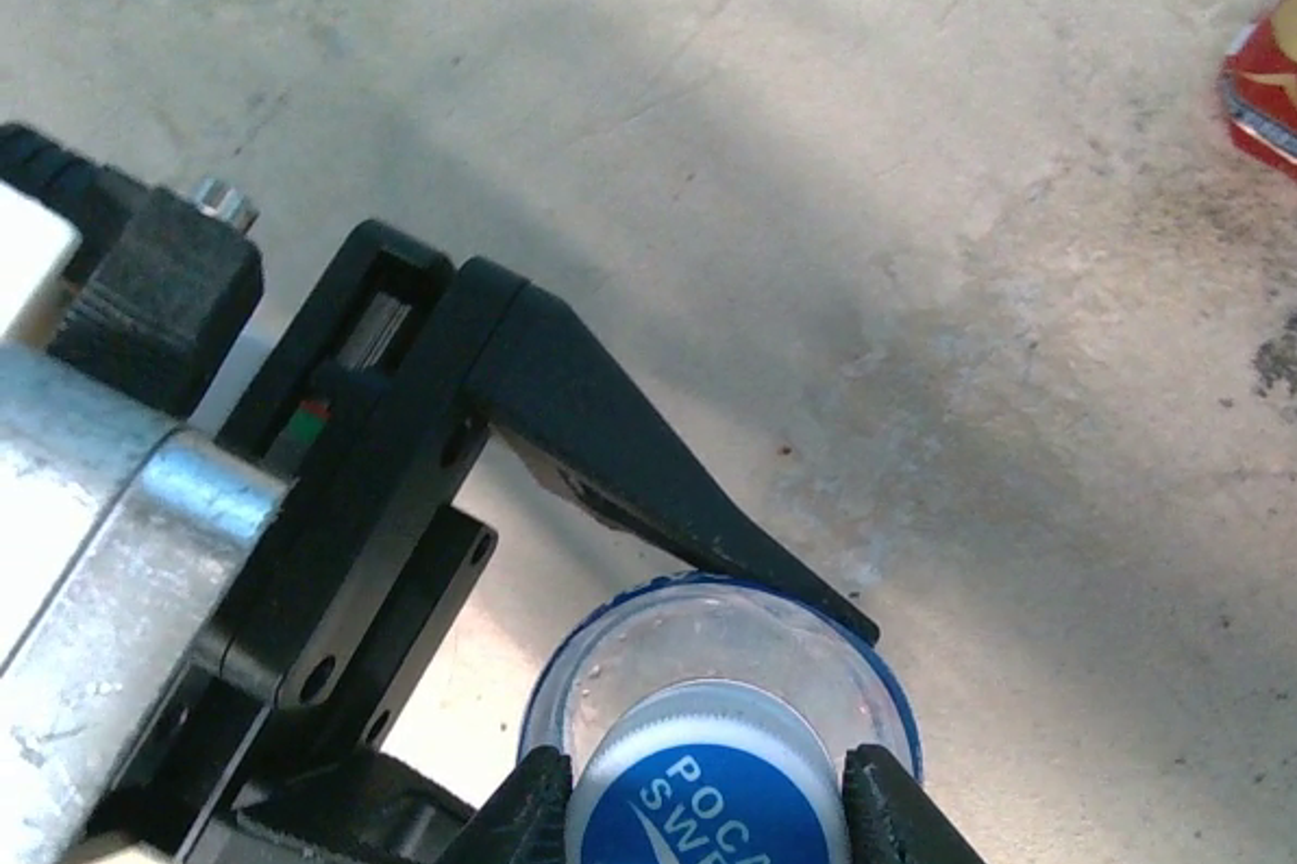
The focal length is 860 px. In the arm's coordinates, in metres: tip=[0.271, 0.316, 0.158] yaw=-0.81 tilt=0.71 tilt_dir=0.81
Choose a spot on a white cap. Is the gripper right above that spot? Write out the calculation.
White cap: pixel (708, 847)
Spot straight below the gripper: (709, 790)
Gap right in the image ≈ 0.001 m
Gap up in the image ≈ -0.004 m
Image right, in the arm's axes = (cos(yaw), sin(yaw)) = (cos(-0.81), sin(-0.81)) = (0.689, -0.724)
Image up, in the arm's axes = (-sin(yaw), cos(yaw)) = (0.724, 0.689)
Move = gap right * image right + gap up * image up = 0.001 * (0.689, -0.724) + (-0.004) * (0.724, 0.689) = (-0.002, -0.003) m
New position = tip + move = (0.271, 0.316) + (-0.002, -0.003) = (0.269, 0.313) m
Length of the move = sqrt((-0.002)^2 + (-0.003)^2) = 0.004 m
Lined up (within 0.02 m)? 0.004 < 0.02, so yes
